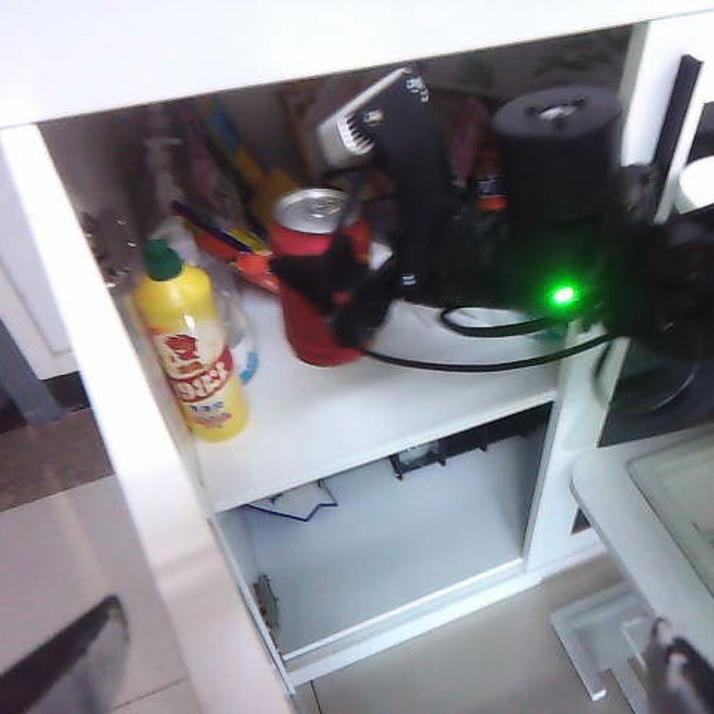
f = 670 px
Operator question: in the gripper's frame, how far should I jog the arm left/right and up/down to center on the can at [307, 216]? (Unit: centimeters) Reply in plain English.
The gripper should go 8.3 cm to the left and 4.7 cm down.
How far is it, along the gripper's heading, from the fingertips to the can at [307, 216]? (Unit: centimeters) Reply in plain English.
34.7 cm along the approach axis.
